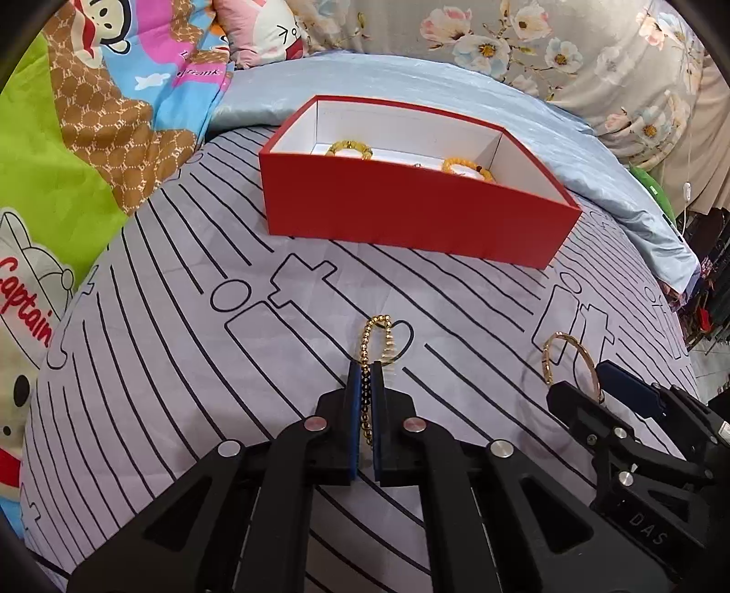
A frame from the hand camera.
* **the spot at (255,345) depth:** 14.1 cm
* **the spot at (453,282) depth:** 18.3 cm
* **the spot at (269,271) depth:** 17.2 cm
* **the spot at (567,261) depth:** 21.9 cm
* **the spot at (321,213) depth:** 17.7 cm
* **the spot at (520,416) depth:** 13.1 cm
